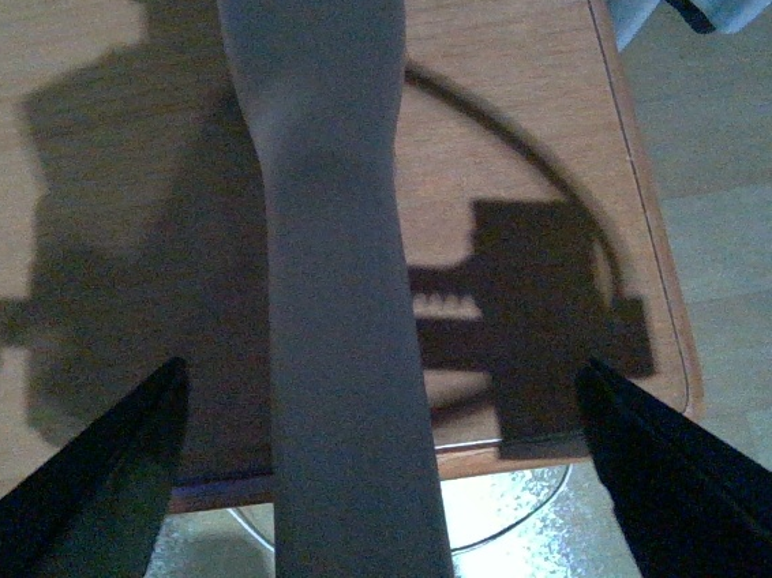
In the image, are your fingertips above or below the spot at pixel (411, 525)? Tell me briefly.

The fingertips appear above the spot at pixel (411, 525) in the image.

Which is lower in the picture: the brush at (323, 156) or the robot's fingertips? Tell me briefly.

In the picture, the robot's fingertips appear lower than the brush at (323, 156).

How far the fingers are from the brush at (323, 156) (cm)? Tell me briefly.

About 4.2 centimeters.

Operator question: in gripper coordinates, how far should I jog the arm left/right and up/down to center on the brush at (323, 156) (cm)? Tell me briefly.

It's 1.0 centimeters left and 3.7 centimeters up.

